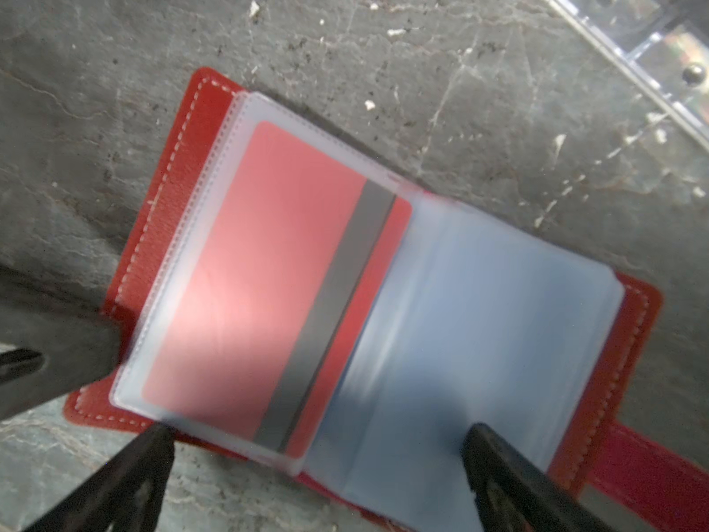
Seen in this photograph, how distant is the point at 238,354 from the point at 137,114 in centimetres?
9.3

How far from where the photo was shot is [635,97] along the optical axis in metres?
0.112

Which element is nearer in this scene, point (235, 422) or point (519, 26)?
point (235, 422)

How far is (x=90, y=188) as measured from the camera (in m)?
0.103

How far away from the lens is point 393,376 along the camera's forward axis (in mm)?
96

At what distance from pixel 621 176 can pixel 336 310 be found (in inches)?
4.14

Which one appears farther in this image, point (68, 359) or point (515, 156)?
point (515, 156)

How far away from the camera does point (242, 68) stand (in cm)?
10.6

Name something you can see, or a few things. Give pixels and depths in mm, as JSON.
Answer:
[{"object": "credit card", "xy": [264, 295], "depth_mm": 87}]

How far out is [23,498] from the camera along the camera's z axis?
10.0 cm

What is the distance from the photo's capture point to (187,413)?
8.5cm

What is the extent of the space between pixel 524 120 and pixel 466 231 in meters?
0.046

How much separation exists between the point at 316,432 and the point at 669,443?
116 millimetres

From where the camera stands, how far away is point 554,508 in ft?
0.217

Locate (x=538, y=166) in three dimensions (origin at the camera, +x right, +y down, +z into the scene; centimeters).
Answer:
(6.2, -3.2, 11.1)

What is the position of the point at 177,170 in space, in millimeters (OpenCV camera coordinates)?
(-52, -26, 83)

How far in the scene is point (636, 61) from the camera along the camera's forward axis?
112mm
